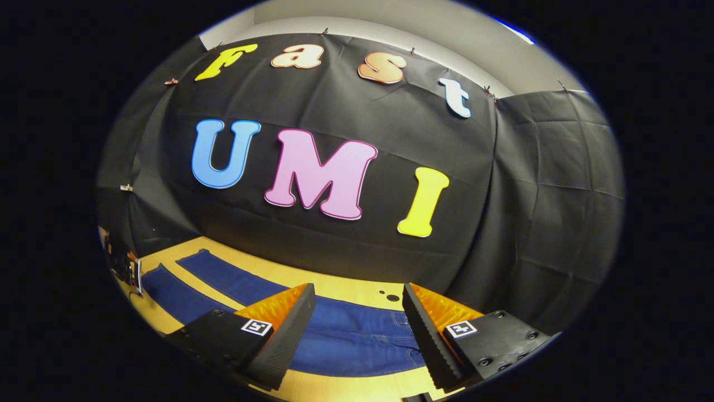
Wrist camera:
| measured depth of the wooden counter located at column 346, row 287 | 25 inches. |
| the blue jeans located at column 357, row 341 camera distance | 14 inches. |
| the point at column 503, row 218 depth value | 26 inches. |
